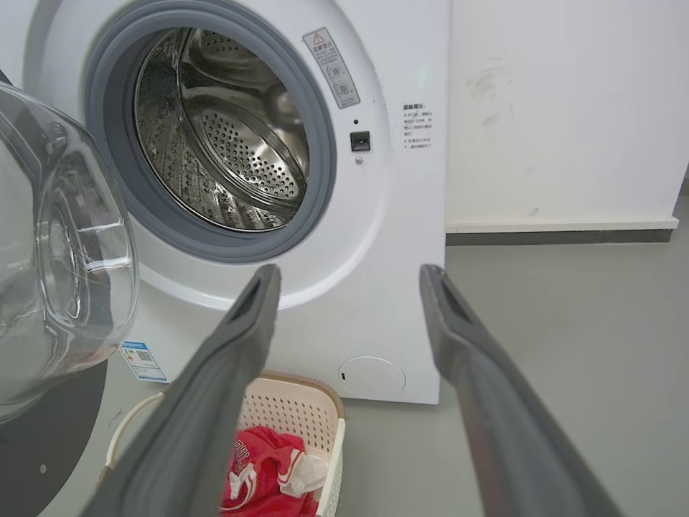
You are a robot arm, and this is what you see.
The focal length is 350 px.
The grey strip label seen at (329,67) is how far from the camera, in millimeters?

377 mm

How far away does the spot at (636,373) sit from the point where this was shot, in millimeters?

649 mm

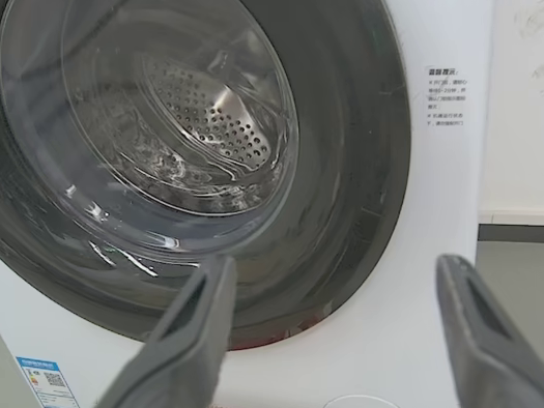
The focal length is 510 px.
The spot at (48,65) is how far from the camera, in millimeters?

543 mm

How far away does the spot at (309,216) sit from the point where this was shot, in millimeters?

469 mm

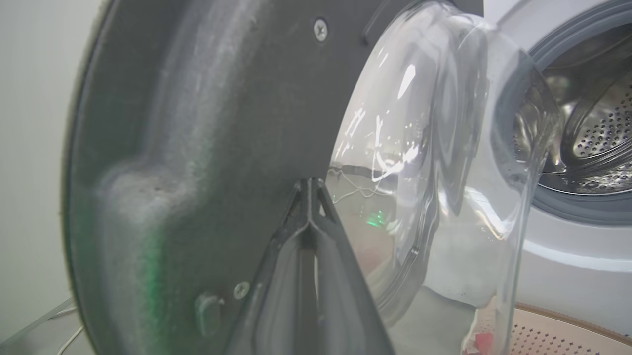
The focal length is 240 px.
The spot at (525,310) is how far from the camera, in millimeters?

437 mm

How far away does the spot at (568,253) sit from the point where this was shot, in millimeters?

418 mm

